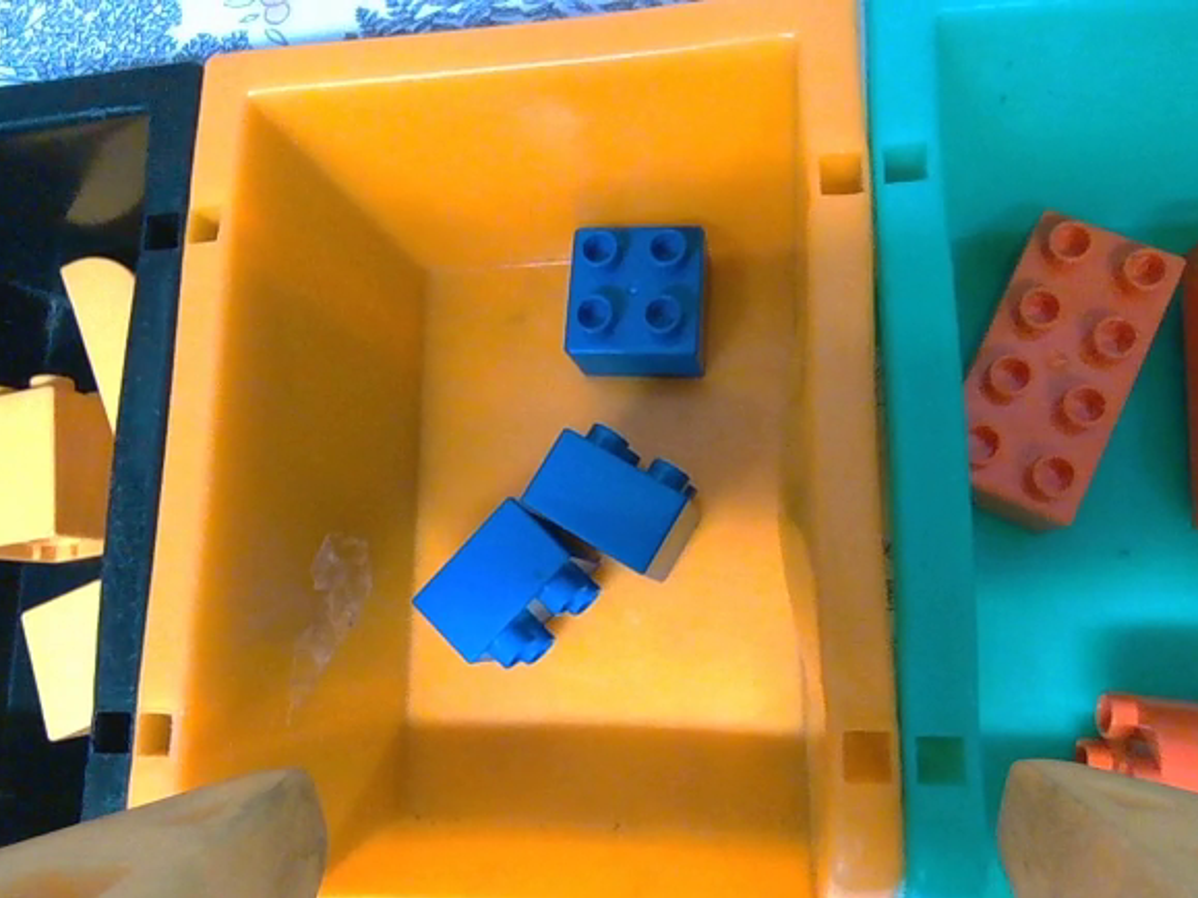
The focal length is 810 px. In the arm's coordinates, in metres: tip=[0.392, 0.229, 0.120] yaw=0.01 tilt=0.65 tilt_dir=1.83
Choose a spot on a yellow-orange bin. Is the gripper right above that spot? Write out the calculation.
Yellow-orange bin: pixel (317, 414)
Going straight down, the gripper lands at: (735, 723)
Gap right in the picture ~ -0.080 m
Gap up in the picture ~ 0.067 m
Picture right, in the arm's axes = (cos(yaw), sin(yaw)) = (cos(0.01), sin(0.01)) = (1.000, 0.010)
Picture up, in the arm's axes = (-sin(yaw), cos(yaw)) = (-0.010, 1.000)
Move = gap right * picture right + gap up * picture up = -0.080 * (1.000, 0.010) + 0.067 * (-0.010, 1.000) = (-0.081, 0.066) m
New position = tip + move = (0.392, 0.229) + (-0.081, 0.066) = (0.311, 0.295) m
Distance to move = sqrt((-0.081)**2 + 0.066**2) = 0.104 m
Lined up (within 0.02 m)? 0.104 >= 0.02, so no
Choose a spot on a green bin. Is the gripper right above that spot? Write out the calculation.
Green bin: pixel (925, 311)
Going straight down, the gripper lands at: (735, 723)
Gap right in the picture ~ 0.038 m
Gap up in the picture ~ 0.067 m
Picture right, in the arm's axes = (cos(yaw), sin(yaw)) = (cos(0.01), sin(0.01)) = (1.000, 0.010)
Picture up, in the arm's axes = (-sin(yaw), cos(yaw)) = (-0.010, 1.000)
Move = gap right * picture right + gap up * picture up = 0.038 * (1.000, 0.010) + 0.067 * (-0.010, 1.000) = (0.037, 0.067) m
New position = tip + move = (0.392, 0.229) + (0.037, 0.067) = (0.429, 0.296) m
Distance to move = sqrt(0.037**2 + 0.067**2) = 0.077 m
Lined up (within 0.02 m)? 0.077 >= 0.02, so no
